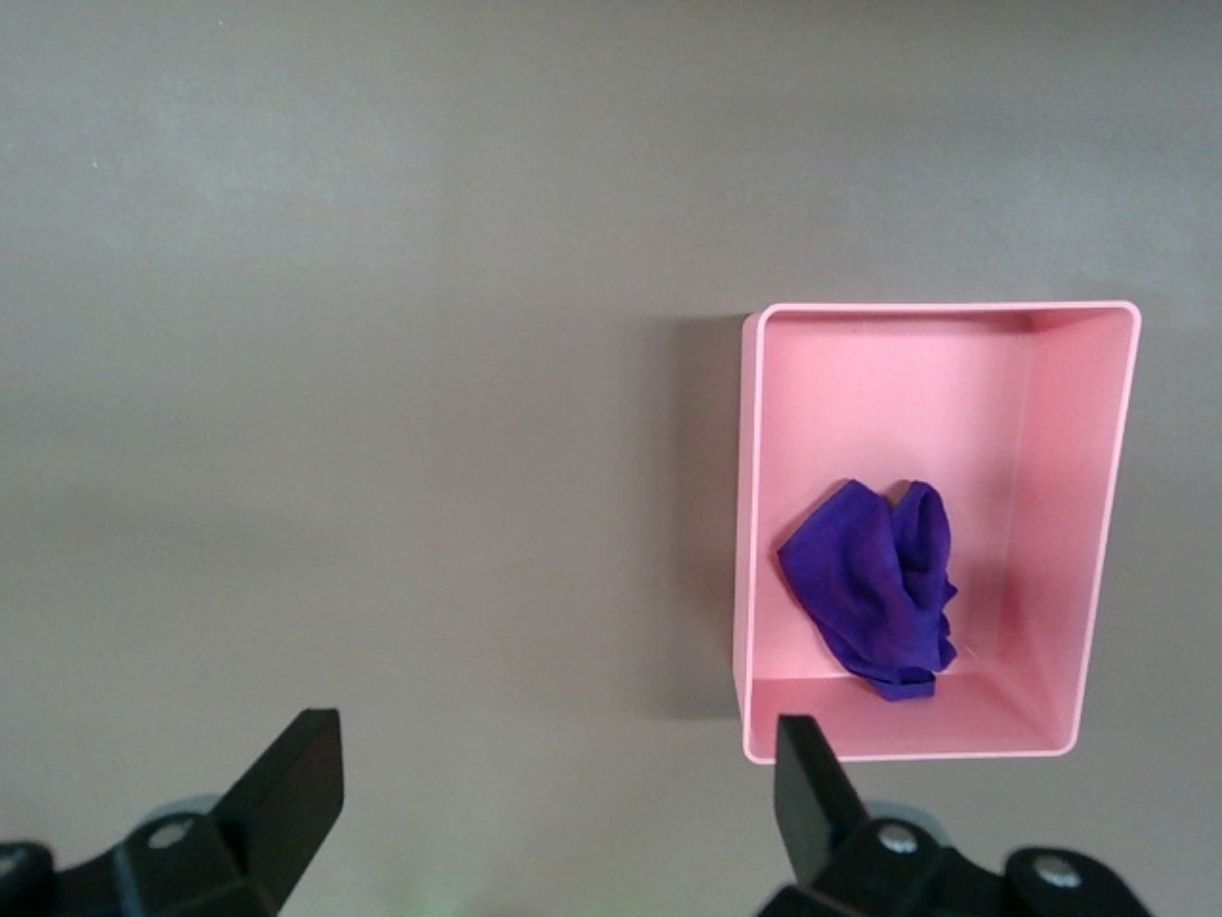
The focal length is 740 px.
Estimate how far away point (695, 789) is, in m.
0.648
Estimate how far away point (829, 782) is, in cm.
12.1
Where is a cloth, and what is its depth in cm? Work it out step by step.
Position in the image: (863, 564)
Edges: (858, 481), (879, 692)
Size in pixels = √((879 − 858)² + (692 − 481)²) = 212 px
Actual size ≈ 17.2 cm
Distance from the camera = focal length × actual size / size in pixels = 740 × 17.2 / 212 = 60.0 cm
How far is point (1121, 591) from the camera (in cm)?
61.1
